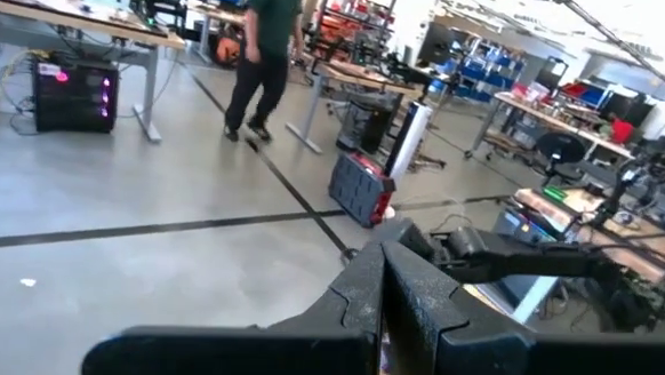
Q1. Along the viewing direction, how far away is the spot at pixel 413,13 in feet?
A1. 14.5 ft

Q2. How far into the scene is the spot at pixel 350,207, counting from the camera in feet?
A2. 9.5 ft

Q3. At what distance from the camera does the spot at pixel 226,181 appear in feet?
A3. 9.0 ft

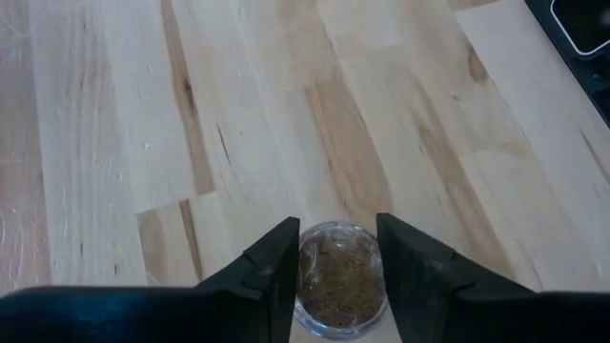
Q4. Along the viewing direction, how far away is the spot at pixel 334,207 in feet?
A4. 0.5 ft

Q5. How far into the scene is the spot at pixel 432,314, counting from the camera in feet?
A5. 0.2 ft

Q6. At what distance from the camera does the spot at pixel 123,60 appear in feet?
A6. 0.6 ft

